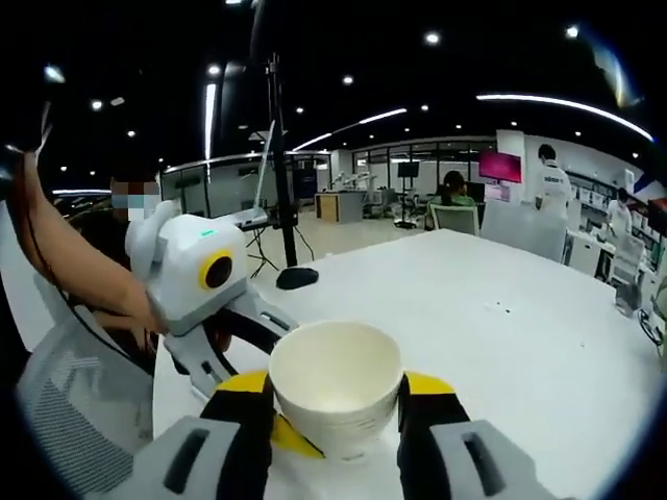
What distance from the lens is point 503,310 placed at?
34.6 cm

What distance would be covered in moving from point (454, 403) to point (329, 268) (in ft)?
1.79

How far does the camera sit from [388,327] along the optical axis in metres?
0.35

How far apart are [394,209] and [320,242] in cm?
236.3

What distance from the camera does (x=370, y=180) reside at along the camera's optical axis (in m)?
5.09

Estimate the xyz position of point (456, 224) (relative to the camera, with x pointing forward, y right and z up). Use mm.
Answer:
(1595, 1020, 370)

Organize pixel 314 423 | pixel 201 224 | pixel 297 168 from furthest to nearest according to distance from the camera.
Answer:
pixel 297 168
pixel 201 224
pixel 314 423

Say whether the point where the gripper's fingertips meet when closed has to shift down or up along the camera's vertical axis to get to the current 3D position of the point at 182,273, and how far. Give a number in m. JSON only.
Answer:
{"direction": "up", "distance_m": 0.053}

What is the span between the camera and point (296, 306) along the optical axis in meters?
0.42

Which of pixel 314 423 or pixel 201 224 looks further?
pixel 201 224

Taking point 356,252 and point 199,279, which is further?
point 356,252

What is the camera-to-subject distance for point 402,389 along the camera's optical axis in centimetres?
9.3

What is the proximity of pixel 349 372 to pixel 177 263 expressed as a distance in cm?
11.0

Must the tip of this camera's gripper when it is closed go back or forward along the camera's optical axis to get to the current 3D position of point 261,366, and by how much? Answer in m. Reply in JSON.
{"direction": "forward", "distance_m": 0.148}

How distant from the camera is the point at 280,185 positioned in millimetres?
657

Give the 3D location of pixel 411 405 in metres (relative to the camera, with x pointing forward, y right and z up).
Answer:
(0.073, 0.031, -0.056)

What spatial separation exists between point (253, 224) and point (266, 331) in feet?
1.29

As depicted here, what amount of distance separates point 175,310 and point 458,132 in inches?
235.41

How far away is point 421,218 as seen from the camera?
453.1 cm

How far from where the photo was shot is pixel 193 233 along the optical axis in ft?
0.37

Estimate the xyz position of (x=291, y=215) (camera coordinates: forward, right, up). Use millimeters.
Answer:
(679, -137, 172)

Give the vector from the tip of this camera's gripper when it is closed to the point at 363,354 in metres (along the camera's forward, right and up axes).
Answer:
(-0.023, 0.003, 0.012)

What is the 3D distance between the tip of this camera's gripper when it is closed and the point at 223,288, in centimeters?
9.9

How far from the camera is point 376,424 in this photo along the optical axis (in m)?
0.08

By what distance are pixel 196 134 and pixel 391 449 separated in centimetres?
569.3

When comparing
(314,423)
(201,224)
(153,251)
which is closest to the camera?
(314,423)
